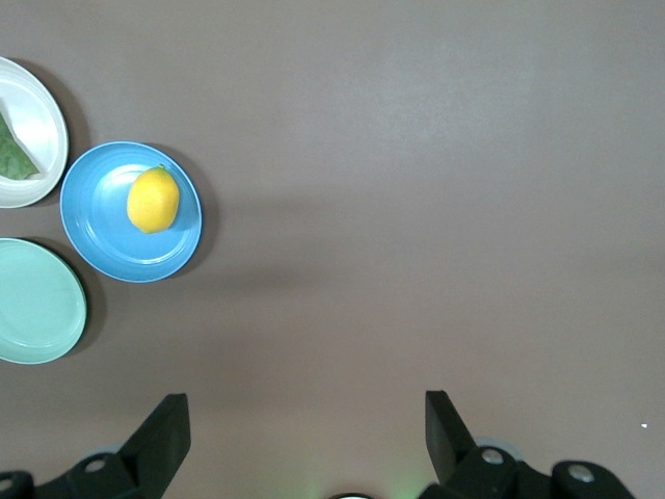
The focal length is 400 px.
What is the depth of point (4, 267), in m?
0.594
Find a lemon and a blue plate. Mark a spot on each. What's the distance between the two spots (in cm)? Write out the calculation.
Lemon: pixel (153, 198), depth ~ 51.6 cm
Blue plate: pixel (130, 255), depth ~ 58.8 cm
Offset across the image ~ 10.0 cm
Depth offset = 58.8 - 51.6 = 7.2 cm
Distance = sqrt(offset across the image**2 + depth offset**2) = sqrt(10.0**2 + 7.2**2) = 12.3 cm
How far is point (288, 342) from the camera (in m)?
0.627
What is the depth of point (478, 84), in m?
0.531
